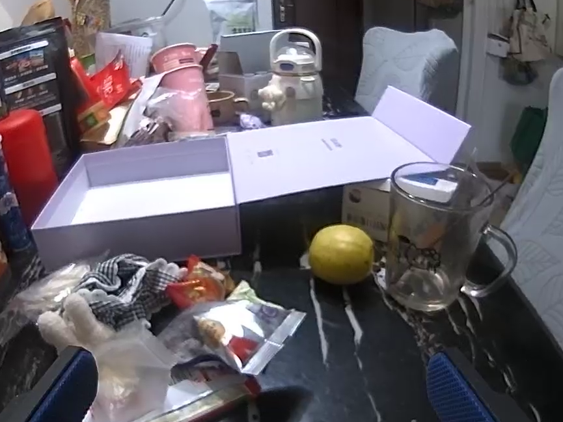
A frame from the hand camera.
Could you tell me the width of the lemon? Answer: 5.7cm
how far between the white box at (167, 199) and the lemon at (341, 249) Answer: 27.7cm
Work out which of the white box at (167, 199) and the lemon is closer to the camera. Answer: The lemon
